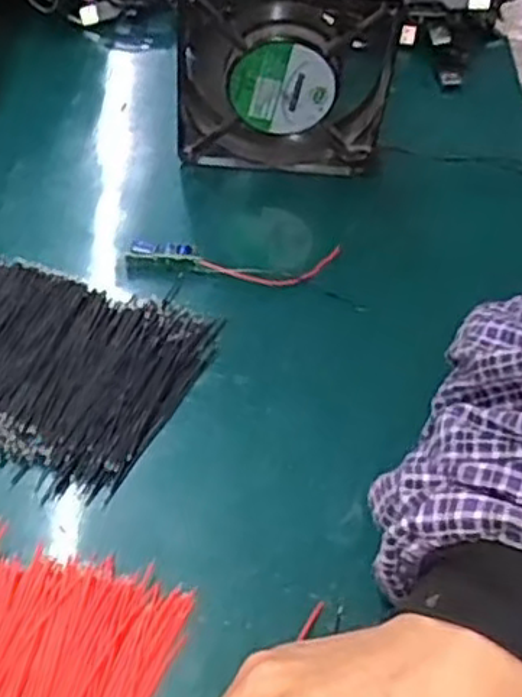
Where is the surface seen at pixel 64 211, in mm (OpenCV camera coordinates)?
(-118, -82, 494)

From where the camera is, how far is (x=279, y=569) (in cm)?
36.5

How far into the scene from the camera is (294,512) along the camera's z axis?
0.382m

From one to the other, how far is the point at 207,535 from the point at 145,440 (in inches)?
2.20

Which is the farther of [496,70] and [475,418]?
[496,70]

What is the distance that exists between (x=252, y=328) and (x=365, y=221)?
0.143 metres

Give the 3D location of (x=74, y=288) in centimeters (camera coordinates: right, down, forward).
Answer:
(-9.9, -3.2, 43.9)

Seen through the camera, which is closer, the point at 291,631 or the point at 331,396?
the point at 291,631

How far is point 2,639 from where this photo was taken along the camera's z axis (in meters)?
0.320

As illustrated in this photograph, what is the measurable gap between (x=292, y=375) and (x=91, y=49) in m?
0.321

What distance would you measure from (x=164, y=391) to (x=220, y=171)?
0.582 feet

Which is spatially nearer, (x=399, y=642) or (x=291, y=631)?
(x=399, y=642)

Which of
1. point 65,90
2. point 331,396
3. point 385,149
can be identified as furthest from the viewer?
point 65,90

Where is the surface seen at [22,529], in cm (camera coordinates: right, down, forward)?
(-10.7, 8.1, 36.7)

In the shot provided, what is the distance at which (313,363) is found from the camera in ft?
1.438

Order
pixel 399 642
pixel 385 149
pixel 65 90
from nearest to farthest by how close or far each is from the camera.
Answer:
pixel 399 642 < pixel 385 149 < pixel 65 90

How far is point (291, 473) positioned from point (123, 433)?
81mm

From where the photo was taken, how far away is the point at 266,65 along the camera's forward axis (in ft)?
1.535

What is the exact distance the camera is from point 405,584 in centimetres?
32.7

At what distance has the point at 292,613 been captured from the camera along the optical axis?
0.351 meters

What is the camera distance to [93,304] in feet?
1.432

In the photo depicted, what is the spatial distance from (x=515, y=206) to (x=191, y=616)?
1.102 feet

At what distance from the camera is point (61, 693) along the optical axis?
31.5 cm
